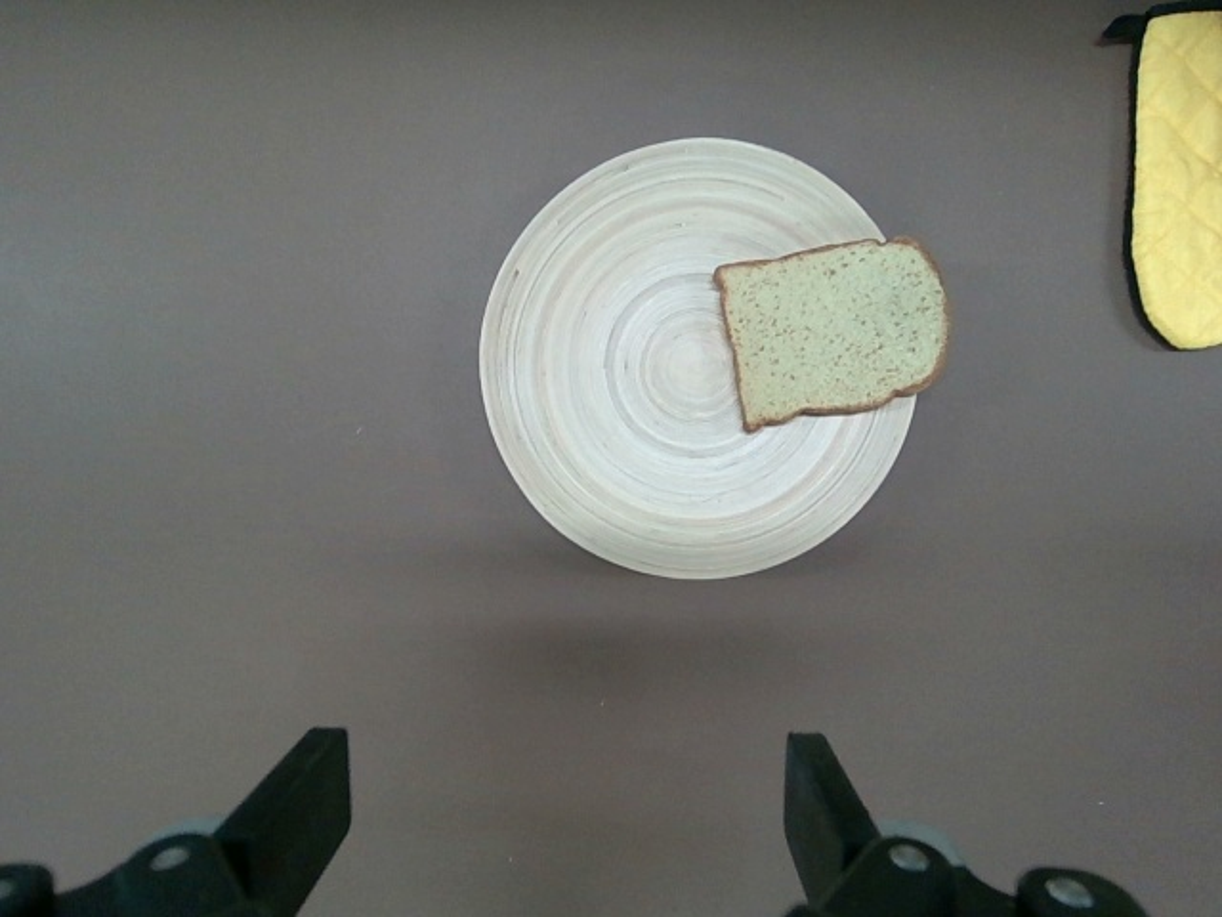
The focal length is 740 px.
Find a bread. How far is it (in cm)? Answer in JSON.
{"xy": [837, 329], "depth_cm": 50.0}
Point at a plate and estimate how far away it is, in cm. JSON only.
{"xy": [604, 348], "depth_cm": 53.3}
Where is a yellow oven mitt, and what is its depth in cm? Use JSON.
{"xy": [1177, 37], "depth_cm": 48.8}
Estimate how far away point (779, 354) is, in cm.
50.9
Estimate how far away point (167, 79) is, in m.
0.528
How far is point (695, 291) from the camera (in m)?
0.530
